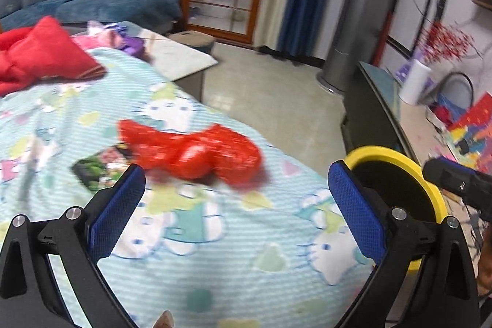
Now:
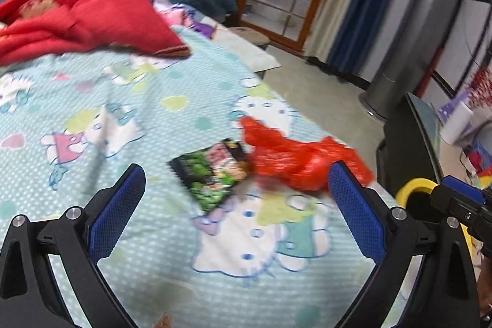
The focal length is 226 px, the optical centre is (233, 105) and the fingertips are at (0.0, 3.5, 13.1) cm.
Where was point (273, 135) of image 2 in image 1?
[144, 132]
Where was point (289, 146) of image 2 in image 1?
[164, 139]
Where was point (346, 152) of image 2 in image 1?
[230, 136]
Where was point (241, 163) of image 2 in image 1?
[132, 161]
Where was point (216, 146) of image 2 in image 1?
[108, 149]
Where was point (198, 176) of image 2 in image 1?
[95, 176]
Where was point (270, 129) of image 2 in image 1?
[144, 127]
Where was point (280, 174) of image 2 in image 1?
[162, 167]
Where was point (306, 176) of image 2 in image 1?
[182, 165]
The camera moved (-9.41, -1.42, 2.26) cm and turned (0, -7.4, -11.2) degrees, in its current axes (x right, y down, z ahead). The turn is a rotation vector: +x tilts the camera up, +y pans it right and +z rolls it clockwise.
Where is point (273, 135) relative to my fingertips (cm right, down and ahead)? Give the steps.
In image 1: (144, 132)
Lens distortion: small
Without the rotation = (144, 132) rotated by (0, 7.4, 11.2) degrees = (173, 117)
Shift in x = 173 - 273 = -100 px
Pixels from centre = 173 - 233 = -60 px
Depth = (focal length * move right - pixels from centre * move ahead) / shift = (226 * (-9.41) - (-60) * 2.26) / (-100) = (-2126.66 - (-135.6)) / (-100) = -1991.06 / (-100) = 19.9 cm
Right of the camera = (x - centre x) * depth / focal length = (273 - 233) * 19.9 / 226 = 3.5 cm
Down from the camera = (y - centre y) * depth / focal length = (135 - 105) * 19.9 / 226 = 2.6 cm
From the fingertips = (right, down, depth) - fingertips = (3.5, 2.6, 19.9) - (0.0, 3.5, 13.1) = (3.5, -0.9, 6.8) cm
Would the fingertips close on that exact spot? no
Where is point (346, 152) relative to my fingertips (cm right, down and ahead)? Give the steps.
In image 1: (230, 136)
Lens distortion: too large to triangulate
Depth ≈ 19.9 cm
Right of the camera ≈ 11.0 cm
Down from the camera ≈ 4.6 cm
From the fingertips = (right, down, depth) - fingertips = (11.0, 4.6, 19.9) - (0.0, 3.5, 13.1) = (11.0, 1.1, 6.8) cm
Would the fingertips close on that exact spot? no
